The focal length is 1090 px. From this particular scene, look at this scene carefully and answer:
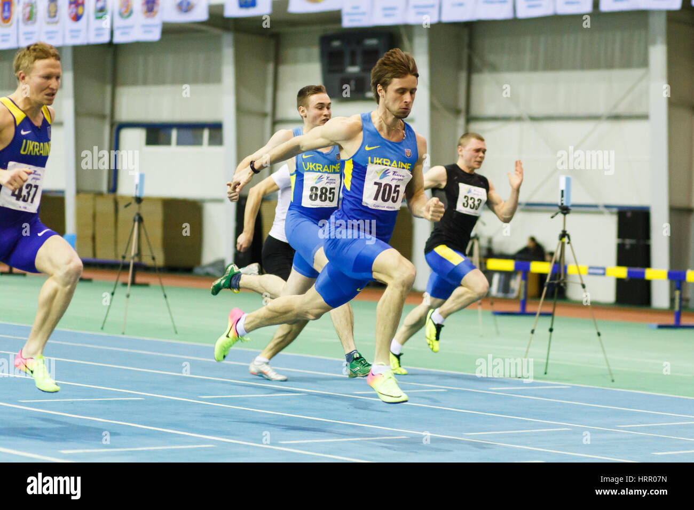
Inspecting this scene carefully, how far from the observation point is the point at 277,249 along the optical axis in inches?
391

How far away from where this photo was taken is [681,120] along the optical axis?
70.0ft

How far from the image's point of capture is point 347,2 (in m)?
21.1

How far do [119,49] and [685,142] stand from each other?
50.2 feet

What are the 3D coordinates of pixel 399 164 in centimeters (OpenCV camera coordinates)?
(35, -61, 733)

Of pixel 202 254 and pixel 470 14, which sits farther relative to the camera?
pixel 202 254

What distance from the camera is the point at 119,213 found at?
27.2 m

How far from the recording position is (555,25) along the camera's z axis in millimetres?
22547

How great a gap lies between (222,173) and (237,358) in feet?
54.2

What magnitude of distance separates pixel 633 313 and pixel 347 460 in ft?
50.8

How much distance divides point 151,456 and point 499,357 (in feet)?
22.8

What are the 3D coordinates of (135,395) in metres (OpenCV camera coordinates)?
(-1.57, 1.04, 8.08)

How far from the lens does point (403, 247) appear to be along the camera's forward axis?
24.0m

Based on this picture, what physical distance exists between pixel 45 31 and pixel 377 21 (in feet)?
30.3

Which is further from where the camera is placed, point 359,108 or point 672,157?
point 359,108

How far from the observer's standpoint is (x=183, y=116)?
28094 mm

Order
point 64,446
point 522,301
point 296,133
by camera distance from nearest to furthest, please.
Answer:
point 64,446 → point 296,133 → point 522,301

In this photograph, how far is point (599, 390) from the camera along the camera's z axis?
31.3ft

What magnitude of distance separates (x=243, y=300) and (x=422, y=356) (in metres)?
9.13

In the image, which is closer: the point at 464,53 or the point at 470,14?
the point at 470,14

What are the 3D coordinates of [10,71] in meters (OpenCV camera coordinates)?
(-9.49, -5.19, 30.64)

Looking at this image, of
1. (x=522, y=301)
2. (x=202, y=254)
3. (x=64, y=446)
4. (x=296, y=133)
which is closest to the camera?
(x=64, y=446)

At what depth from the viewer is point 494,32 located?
23438 mm
